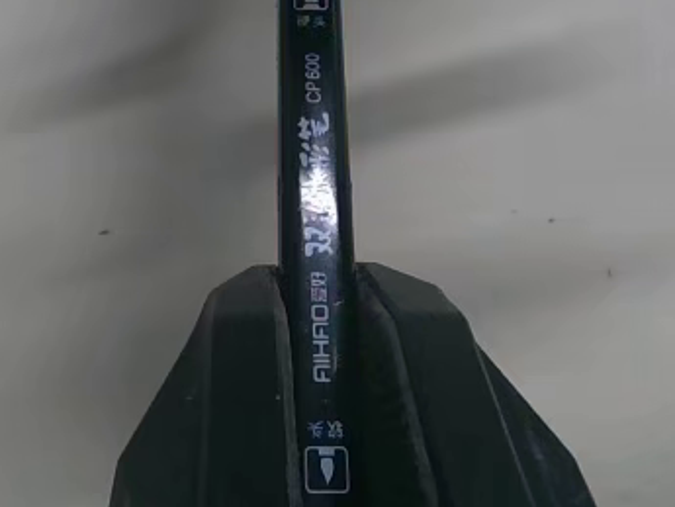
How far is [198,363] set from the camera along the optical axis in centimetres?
7.4

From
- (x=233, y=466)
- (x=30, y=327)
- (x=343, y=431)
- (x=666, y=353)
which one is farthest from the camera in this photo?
(x=30, y=327)

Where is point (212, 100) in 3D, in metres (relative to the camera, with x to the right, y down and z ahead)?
(-0.030, -0.037, 0.182)

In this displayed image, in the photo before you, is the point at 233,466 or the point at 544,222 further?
the point at 544,222

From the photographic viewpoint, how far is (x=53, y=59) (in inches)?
8.02

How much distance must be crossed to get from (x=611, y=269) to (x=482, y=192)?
0.028m

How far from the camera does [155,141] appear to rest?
18.2 centimetres

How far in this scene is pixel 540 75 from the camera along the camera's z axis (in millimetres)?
165

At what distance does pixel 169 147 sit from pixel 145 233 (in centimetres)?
2.3

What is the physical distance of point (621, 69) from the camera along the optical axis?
0.530ft

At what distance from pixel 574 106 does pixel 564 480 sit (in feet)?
0.358

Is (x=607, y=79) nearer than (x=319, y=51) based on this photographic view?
No

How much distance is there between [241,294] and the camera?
0.277ft

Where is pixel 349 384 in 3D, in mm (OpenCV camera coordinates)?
(1, 14, 86)

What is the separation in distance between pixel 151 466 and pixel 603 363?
9.7 cm

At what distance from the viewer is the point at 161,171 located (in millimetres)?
178

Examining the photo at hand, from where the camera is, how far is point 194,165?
177 mm

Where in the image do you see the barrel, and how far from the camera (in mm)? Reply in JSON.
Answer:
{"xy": [315, 198], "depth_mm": 95}
